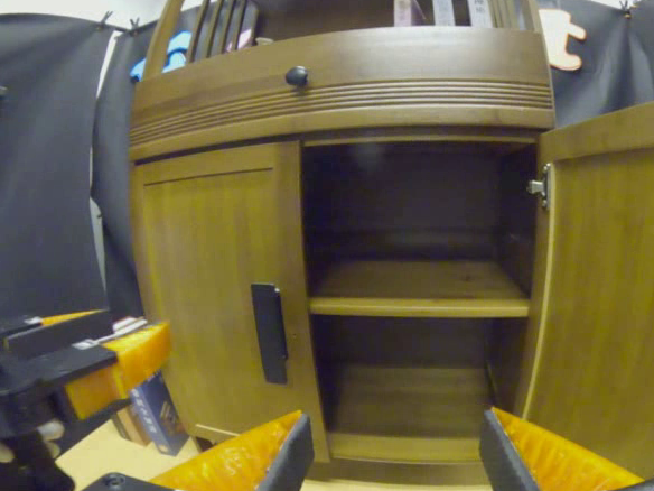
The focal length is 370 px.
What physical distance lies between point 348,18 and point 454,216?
0.634m

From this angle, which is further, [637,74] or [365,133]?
[637,74]

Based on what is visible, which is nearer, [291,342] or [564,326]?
[564,326]

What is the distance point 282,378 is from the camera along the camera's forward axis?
42.9cm

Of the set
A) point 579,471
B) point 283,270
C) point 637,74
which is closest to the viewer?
point 579,471

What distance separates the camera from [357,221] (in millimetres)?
727

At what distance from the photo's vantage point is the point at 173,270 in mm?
481

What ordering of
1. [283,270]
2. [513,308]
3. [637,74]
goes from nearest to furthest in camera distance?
[513,308]
[283,270]
[637,74]

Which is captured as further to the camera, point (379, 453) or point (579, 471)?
point (379, 453)

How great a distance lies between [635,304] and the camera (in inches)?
7.04

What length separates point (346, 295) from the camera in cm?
45.0

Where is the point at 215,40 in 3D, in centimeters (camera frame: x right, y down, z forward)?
(-27.4, -51.7, 65.4)

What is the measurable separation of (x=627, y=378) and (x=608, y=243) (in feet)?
0.399

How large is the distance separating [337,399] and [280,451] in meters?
0.584

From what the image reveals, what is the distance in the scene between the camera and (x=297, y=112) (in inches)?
15.48

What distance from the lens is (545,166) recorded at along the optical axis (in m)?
0.310

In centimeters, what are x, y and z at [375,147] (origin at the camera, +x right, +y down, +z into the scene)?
(5.8, -14.2, 43.8)

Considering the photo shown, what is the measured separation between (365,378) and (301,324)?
0.358 m

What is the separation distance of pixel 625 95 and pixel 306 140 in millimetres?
1006

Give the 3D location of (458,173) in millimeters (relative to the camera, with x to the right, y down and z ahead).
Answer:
(251, -165, 655)

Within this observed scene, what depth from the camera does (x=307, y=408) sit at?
18.44 inches

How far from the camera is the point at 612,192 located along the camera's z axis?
20.6cm

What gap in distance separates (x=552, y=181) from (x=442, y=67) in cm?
18.6
